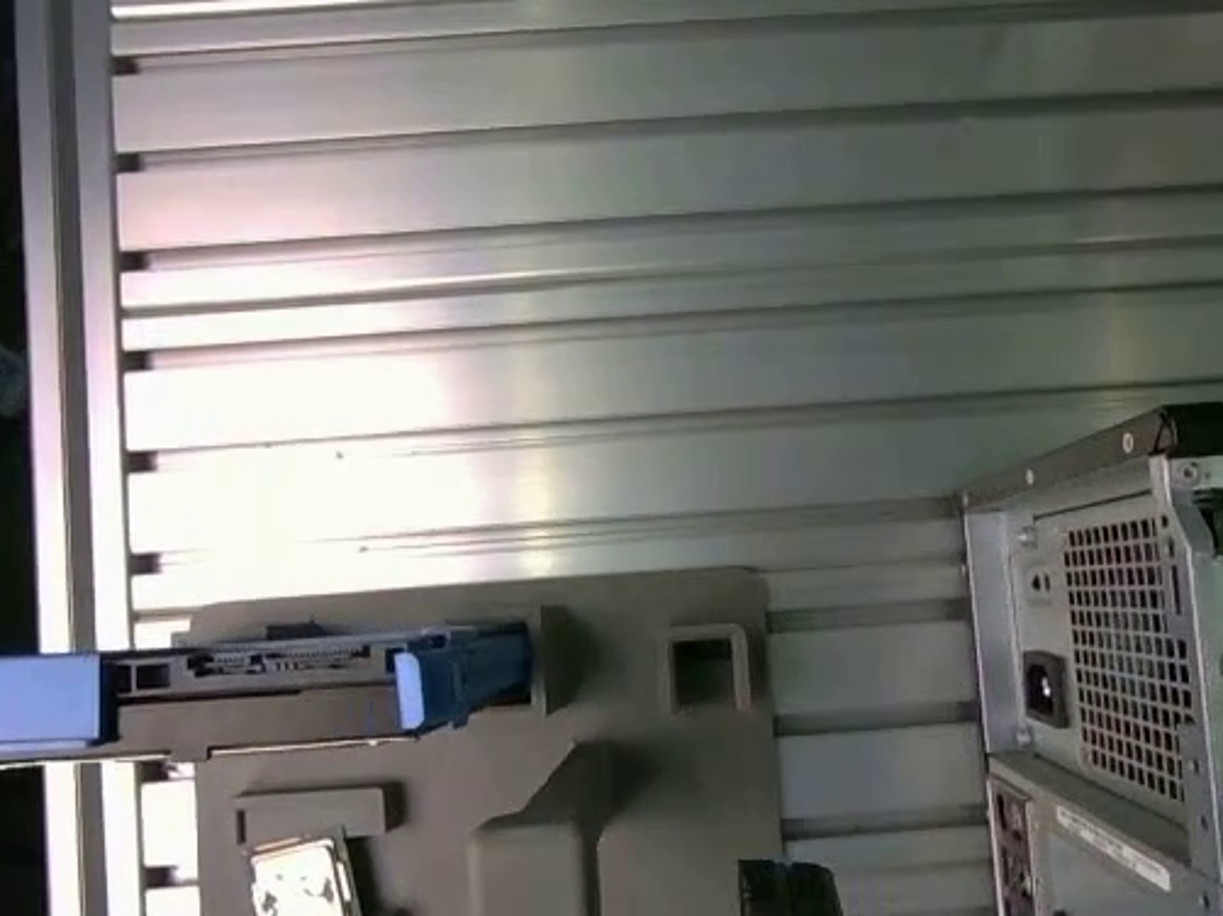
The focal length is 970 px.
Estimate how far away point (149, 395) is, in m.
0.372
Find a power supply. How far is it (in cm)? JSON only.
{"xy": [1138, 627], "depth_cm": 26.4}
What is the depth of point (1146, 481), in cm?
23.2
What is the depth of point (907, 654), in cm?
37.3
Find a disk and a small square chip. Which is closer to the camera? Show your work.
Disk: pixel (264, 680), depth ≈ 21.5 cm
Small square chip: pixel (298, 887), depth ≈ 34.3 cm
Depths: 21.5 < 34.3
Closer to the camera: disk
